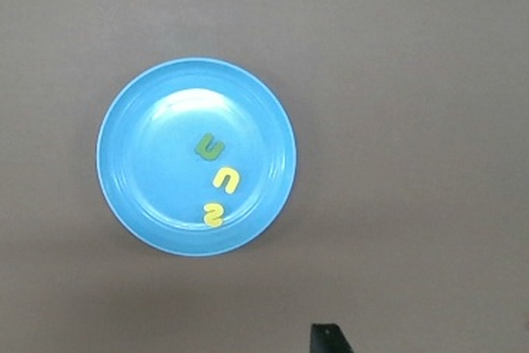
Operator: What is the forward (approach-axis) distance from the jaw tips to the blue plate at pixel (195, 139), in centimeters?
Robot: About 41.4 centimeters, forward only.
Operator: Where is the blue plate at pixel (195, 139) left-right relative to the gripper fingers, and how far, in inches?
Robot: Just about 0.9 inches right.
